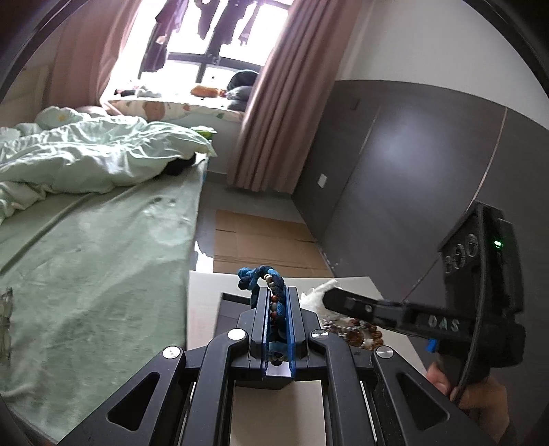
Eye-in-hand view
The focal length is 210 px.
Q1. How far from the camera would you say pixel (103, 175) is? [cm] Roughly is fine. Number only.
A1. 43

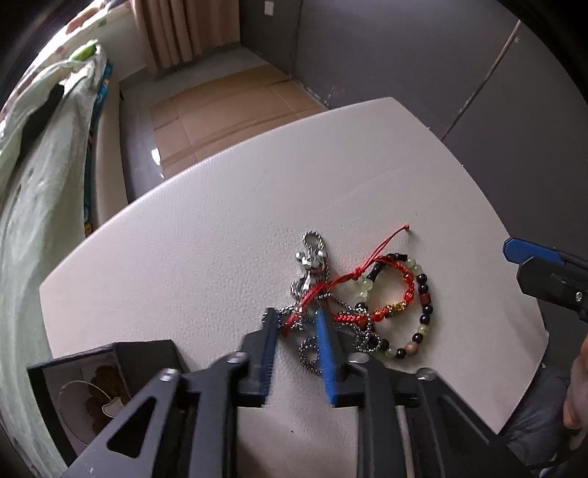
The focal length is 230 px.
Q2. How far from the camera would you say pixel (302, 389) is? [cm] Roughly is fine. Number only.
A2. 12

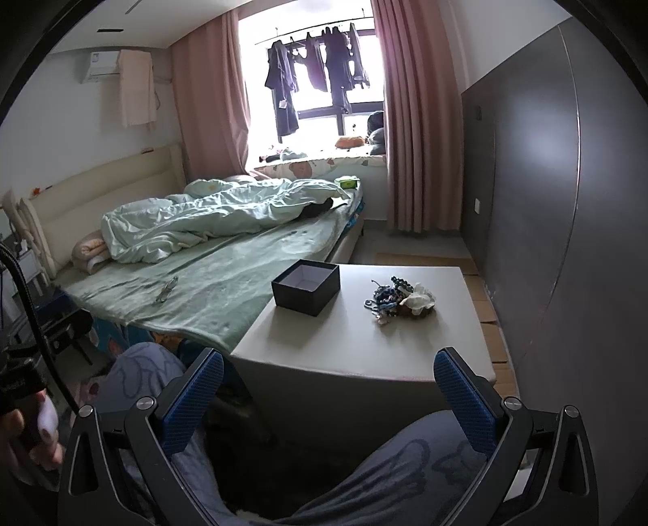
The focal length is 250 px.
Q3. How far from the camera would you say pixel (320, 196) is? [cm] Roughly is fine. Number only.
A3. 111

